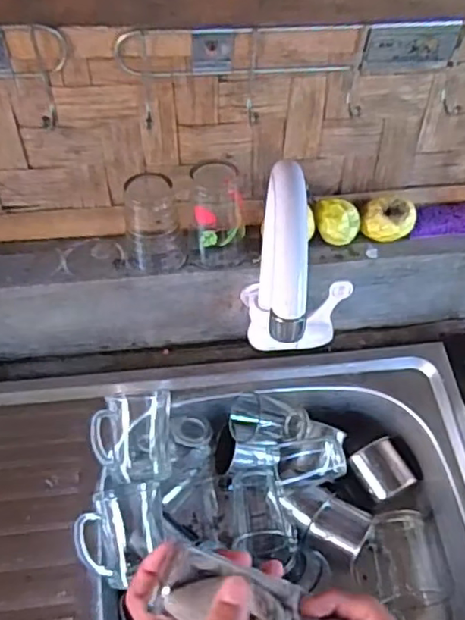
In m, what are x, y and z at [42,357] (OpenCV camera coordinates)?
(-0.229, 0.060, 0.731)

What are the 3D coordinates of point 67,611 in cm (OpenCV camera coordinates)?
(-15.7, 28.8, 55.5)

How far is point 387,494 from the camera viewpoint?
27.30 inches

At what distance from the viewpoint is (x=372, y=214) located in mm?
672

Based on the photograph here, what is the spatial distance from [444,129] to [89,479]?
1.757ft

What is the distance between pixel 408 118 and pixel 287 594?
49.8cm

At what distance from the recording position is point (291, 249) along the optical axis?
1.244ft

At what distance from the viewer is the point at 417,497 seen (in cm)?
71.1

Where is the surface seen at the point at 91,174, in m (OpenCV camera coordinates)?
(-0.151, -0.142, 0.662)

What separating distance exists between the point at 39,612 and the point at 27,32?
0.490 metres

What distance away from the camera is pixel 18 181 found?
659 mm

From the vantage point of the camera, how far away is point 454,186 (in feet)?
2.340

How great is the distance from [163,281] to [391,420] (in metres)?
0.313

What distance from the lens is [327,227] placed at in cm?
67.1

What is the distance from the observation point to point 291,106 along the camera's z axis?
63.2cm

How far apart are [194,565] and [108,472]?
29.7 cm

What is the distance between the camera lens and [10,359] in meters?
0.740

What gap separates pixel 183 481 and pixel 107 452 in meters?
0.128
